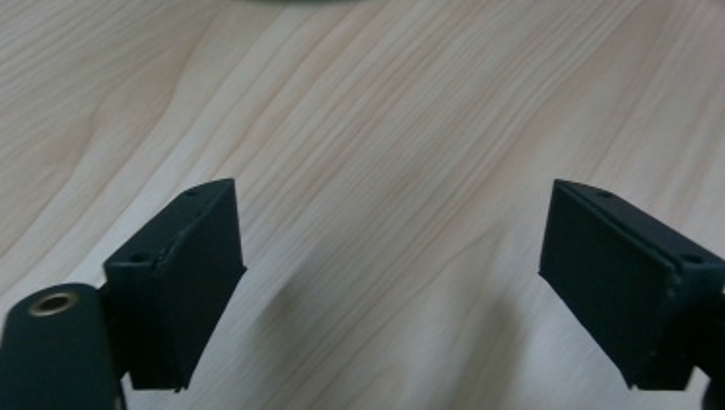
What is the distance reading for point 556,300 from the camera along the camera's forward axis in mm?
119

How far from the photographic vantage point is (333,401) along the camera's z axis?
108 millimetres

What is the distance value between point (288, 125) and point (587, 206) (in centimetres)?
9.8

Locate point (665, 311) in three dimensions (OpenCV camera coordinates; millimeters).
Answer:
(49, 17, 68)

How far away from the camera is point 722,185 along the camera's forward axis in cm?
13.5

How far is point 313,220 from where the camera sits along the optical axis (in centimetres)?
13.0

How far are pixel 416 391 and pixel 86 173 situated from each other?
0.124 meters

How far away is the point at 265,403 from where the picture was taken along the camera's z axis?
0.355ft

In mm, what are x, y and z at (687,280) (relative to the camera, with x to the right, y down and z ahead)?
(50, 12, 65)

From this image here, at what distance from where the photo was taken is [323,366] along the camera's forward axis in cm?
11.2

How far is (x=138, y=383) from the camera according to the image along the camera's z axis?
71 millimetres

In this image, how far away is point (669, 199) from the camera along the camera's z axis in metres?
0.133

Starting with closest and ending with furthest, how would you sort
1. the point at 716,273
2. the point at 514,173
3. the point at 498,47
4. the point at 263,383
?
the point at 716,273 → the point at 263,383 → the point at 514,173 → the point at 498,47

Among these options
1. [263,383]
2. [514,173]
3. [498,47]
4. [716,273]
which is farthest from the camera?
[498,47]

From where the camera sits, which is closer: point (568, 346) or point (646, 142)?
point (568, 346)

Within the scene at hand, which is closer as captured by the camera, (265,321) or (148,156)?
(265,321)

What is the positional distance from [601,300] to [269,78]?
0.127 m

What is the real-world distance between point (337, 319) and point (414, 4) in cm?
13.1

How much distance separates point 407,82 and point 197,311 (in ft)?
0.362

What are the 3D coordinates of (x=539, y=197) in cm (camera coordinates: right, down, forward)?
(5.6, -0.2, 13.4)

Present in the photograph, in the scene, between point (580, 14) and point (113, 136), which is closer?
point (113, 136)

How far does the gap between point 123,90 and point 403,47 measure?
106 millimetres

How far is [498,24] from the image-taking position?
168 millimetres
